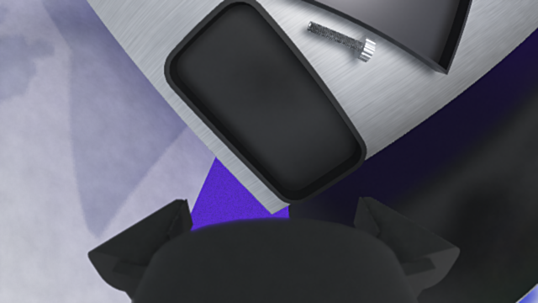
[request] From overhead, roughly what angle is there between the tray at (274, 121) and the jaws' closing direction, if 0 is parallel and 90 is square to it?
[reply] ~51°
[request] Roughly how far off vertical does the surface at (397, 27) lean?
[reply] ~90°
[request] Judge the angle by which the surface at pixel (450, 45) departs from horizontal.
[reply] ~89°
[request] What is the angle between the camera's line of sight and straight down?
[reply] ~27°
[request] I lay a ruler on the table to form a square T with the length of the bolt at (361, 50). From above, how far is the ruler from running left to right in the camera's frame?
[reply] ~75°
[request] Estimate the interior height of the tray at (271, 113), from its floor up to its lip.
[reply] ~2cm
